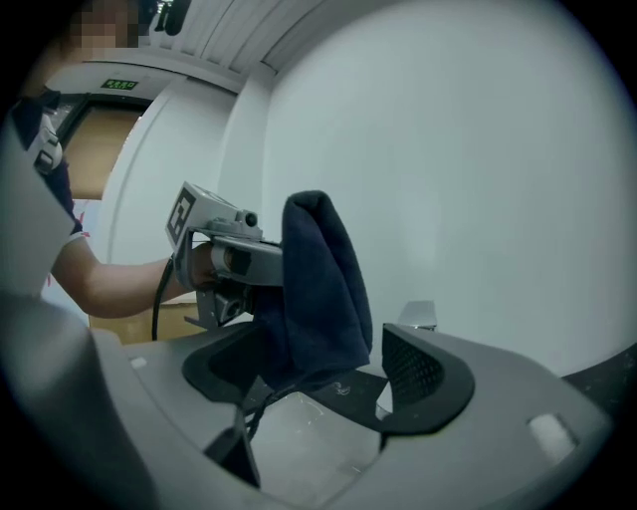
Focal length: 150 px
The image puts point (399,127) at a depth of 24.6 centimetres.
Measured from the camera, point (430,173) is 21.4 centimetres away.
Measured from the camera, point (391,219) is 26.5 centimetres away.
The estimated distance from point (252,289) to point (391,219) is 25.9 centimetres.
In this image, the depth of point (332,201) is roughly 36.2 centimetres.
